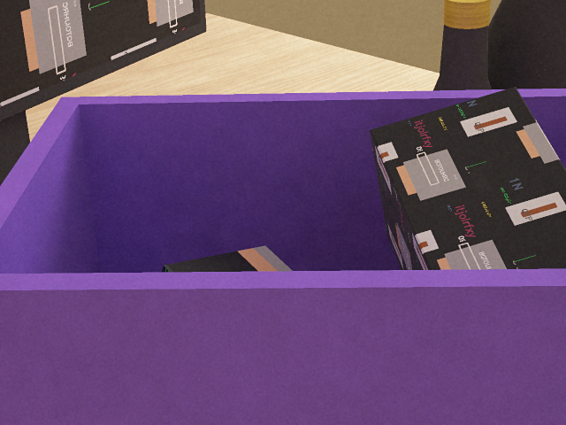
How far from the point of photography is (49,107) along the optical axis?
3.818ft

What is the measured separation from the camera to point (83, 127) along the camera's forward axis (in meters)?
0.527

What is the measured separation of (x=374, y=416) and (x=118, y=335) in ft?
0.322

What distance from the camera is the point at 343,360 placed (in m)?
0.361

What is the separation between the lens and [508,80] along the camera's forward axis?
2.282ft

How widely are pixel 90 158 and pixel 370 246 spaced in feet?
0.521

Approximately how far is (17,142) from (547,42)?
1.388ft

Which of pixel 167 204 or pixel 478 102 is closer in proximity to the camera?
pixel 478 102

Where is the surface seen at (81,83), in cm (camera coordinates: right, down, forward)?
(-17.1, -10.9, 85.6)

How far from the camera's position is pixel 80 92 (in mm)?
1208

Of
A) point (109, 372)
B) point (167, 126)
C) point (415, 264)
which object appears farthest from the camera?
point (167, 126)

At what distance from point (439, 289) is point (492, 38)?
1.296 ft

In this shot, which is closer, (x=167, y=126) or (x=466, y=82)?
(x=167, y=126)

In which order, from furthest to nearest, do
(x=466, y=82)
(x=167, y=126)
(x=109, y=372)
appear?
(x=466, y=82) → (x=167, y=126) → (x=109, y=372)

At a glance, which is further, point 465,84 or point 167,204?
point 465,84

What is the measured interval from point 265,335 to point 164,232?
0.208 m

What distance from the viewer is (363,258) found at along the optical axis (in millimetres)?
556

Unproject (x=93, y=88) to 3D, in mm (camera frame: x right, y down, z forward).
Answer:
(-230, -149, 1218)

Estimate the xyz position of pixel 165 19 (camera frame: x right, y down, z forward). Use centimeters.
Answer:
(-10.9, -17.8, 93.3)

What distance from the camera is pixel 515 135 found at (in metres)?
0.431

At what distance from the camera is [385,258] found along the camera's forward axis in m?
0.556

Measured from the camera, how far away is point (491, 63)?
704 mm

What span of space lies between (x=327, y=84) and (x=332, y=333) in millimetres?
873
